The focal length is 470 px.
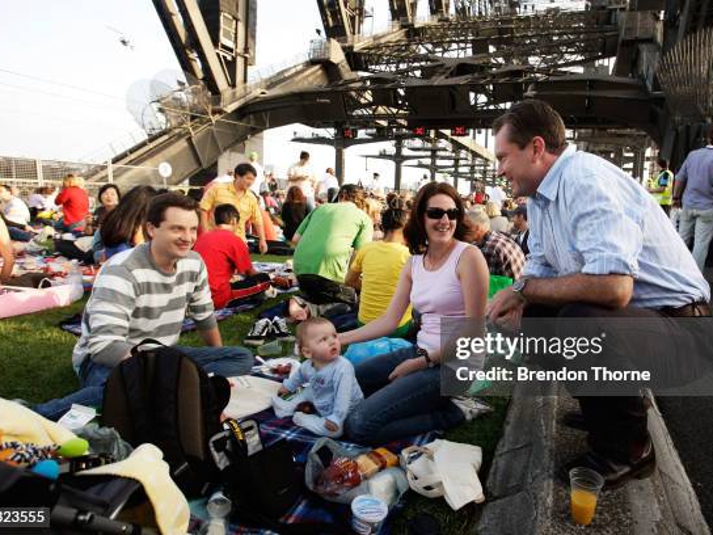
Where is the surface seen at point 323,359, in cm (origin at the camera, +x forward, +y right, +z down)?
(312, -22, 61)

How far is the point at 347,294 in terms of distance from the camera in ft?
17.3

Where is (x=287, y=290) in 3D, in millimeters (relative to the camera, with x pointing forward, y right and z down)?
(6899, -994, 334)

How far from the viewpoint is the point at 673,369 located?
2065 mm

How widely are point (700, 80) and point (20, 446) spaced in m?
14.5

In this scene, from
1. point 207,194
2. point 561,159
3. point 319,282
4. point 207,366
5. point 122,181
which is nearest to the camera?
point 561,159

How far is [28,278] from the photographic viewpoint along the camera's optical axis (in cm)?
643

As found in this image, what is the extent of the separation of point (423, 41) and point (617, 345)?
4718cm

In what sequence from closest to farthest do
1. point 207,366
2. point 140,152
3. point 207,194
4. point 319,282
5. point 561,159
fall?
point 561,159 < point 207,366 < point 319,282 < point 207,194 < point 140,152

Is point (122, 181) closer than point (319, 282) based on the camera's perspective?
No

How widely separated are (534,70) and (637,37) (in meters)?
6.33

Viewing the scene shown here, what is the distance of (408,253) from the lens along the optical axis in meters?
4.18

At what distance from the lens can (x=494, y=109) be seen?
31.0 meters

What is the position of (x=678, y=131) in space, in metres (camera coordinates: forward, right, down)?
(14.78, 10.22, -4.30)

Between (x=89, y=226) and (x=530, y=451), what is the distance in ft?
32.8

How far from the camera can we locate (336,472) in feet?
7.53

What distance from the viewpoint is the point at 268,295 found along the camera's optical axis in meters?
6.38

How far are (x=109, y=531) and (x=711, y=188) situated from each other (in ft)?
26.5

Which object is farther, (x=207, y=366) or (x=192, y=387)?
(x=207, y=366)

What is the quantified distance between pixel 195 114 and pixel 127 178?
838 centimetres

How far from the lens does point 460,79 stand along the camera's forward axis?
98.8 feet

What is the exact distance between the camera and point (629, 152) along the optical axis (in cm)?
4417

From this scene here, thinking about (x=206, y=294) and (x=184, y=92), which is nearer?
(x=206, y=294)
